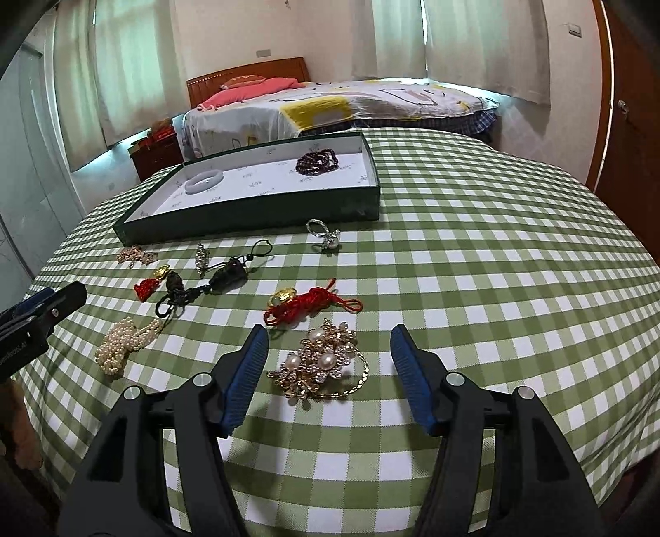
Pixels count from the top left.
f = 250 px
1. Estimate depth: pixel [178, 222]. [centimeters] Just the number.
23.4
2. Estimate depth: the gold pearl brooch at pixel [321, 358]. [centimeters] Just the number.
11.9
3. Estimate depth: pixel [142, 128]. [centimeters] Just the number.
161.7
4. Estimate depth: pixel [380, 465]. [centimeters] Just the number.
8.8
5. Estimate depth: pixel [359, 175]. [centimeters] Just the number.
30.7
6. Estimate depth: pixel [465, 348]. [centimeters] Just the number.
12.8
